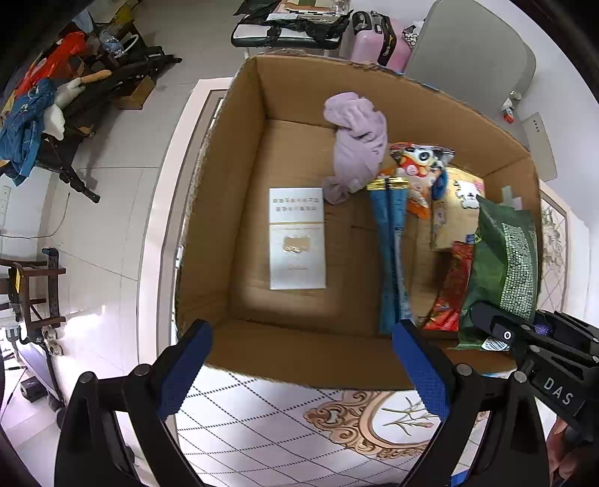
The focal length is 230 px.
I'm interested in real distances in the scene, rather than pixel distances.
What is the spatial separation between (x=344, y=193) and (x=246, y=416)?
0.993ft

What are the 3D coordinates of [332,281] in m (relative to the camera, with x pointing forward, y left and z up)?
(0.242, -0.033, -0.028)

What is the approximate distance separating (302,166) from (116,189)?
4.303 ft

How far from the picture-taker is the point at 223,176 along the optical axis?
0.172 metres

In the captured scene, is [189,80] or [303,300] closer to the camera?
[303,300]

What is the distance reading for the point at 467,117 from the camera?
15.8 centimetres

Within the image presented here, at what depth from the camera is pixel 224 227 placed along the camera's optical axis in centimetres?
19.8

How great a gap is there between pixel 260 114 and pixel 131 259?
1125 mm

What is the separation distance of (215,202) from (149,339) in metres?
0.216

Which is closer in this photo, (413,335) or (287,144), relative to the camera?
(413,335)

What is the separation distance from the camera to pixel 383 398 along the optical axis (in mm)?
248

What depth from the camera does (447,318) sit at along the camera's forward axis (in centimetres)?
21.0

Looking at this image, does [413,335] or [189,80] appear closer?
[413,335]

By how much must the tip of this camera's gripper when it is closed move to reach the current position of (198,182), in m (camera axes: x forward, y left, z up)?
(0.007, 0.069, 0.083)

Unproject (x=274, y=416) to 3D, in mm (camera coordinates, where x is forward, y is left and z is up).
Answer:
(244, 35, -212)

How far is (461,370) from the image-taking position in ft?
0.208

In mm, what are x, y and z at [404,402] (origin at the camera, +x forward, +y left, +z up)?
(248, -143, -207)

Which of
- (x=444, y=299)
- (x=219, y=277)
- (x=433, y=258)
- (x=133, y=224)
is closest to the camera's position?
(x=219, y=277)

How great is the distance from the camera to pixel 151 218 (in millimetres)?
250

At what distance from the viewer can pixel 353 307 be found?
0.793 feet

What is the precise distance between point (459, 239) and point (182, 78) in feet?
5.386

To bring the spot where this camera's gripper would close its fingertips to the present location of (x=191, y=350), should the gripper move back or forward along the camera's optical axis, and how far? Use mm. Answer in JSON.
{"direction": "back", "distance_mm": 46}

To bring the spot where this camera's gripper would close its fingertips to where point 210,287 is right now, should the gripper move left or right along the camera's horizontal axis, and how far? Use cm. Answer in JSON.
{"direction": "left", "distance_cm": 7.7}

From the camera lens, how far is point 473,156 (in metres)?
0.214

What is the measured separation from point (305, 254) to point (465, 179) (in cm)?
20.3

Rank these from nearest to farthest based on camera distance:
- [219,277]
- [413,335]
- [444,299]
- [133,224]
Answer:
[413,335] < [219,277] < [444,299] < [133,224]

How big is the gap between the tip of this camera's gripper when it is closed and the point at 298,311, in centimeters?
11.1
